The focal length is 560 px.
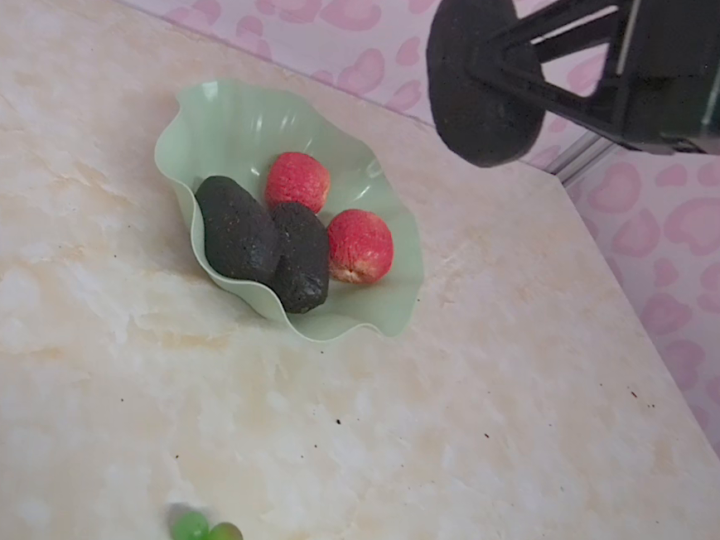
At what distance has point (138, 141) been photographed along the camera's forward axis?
42.9 centimetres

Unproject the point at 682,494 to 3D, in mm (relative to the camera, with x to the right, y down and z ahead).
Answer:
(313, 216, 652)

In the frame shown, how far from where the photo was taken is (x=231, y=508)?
12.27 inches

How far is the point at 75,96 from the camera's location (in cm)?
41.1

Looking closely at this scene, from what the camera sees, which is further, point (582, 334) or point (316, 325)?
point (582, 334)

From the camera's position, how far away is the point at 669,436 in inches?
27.89

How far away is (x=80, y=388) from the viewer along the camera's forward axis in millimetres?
289

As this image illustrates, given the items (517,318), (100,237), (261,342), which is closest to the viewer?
(100,237)

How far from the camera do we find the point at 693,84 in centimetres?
24.7

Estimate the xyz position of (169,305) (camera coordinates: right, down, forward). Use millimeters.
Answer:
(-131, 22, 361)

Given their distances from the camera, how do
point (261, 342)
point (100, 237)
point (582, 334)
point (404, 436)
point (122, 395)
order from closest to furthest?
point (122, 395), point (100, 237), point (261, 342), point (404, 436), point (582, 334)

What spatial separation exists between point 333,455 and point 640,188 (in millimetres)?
717

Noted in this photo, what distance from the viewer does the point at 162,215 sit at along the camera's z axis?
0.401 metres

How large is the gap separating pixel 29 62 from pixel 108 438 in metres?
0.294

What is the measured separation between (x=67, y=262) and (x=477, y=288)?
427 mm

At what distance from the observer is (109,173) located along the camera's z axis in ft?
1.282

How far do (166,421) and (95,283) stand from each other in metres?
0.097

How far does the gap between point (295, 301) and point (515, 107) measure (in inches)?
7.01

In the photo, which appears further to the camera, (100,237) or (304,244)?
(304,244)

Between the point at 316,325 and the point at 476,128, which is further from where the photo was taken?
the point at 316,325

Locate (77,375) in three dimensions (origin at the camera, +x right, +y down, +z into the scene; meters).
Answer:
(-0.163, 0.057, 0.291)

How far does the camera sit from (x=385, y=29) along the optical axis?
696 millimetres

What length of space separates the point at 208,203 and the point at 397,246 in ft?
0.531
